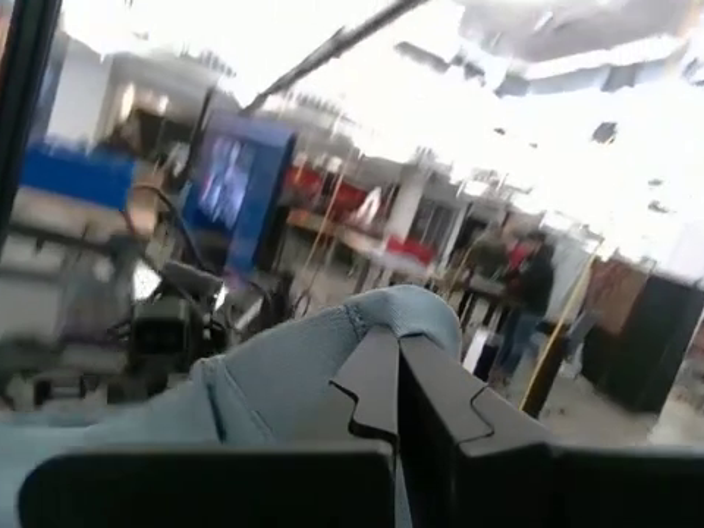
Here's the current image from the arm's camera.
camera-to-surface at (250, 324) distance	658 millimetres
distance between the surface at (24, 125) and the surface at (250, 324)	375 millimetres
distance between the surface at (213, 241) and the surface at (37, 84)	700 millimetres
